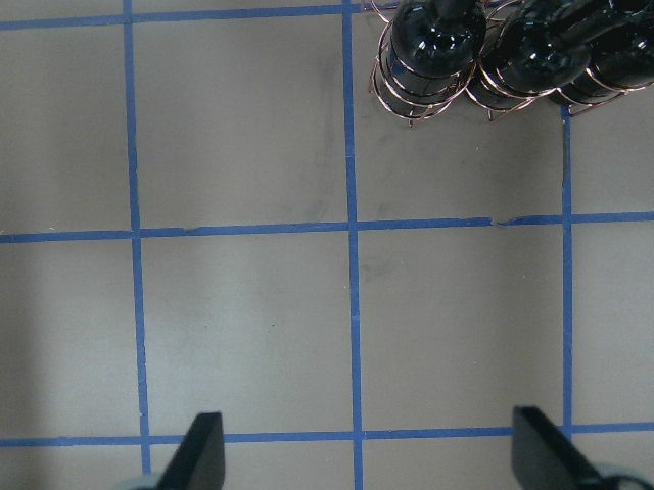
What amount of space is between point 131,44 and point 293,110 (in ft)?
0.643

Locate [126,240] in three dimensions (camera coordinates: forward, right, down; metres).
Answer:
(0.537, -0.235, -0.002)

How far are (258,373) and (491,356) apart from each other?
266mm

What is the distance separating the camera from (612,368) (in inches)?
21.04

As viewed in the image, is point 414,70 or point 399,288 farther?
point 399,288

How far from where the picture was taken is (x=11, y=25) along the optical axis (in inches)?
20.73

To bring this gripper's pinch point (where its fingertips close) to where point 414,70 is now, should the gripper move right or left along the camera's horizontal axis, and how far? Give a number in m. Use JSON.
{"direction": "right", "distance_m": 0.052}

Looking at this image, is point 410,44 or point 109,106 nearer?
point 410,44

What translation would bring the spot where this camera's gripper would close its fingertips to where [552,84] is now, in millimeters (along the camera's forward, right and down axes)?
(212, 162, -185)

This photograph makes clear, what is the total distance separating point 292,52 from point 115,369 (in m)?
0.413

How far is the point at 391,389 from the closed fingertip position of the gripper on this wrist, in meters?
0.400

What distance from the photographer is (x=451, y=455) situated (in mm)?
543

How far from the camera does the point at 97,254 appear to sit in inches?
21.18

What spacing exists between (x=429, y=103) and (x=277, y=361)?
1.064 ft

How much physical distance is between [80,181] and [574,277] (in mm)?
569

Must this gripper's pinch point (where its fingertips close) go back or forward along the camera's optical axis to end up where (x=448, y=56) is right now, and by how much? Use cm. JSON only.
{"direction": "forward", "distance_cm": 18.9}

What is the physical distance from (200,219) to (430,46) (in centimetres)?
31.4

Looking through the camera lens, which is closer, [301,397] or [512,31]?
[512,31]

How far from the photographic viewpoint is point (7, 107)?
0.531m

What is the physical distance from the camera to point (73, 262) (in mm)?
539

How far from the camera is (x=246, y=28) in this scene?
52.3cm

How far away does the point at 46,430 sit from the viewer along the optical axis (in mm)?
549

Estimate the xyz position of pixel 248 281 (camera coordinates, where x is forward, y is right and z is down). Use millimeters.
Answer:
(537, -96, 45)

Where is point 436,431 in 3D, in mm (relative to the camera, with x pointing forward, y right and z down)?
(542, 119, 218)

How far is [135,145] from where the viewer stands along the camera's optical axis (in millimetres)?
531
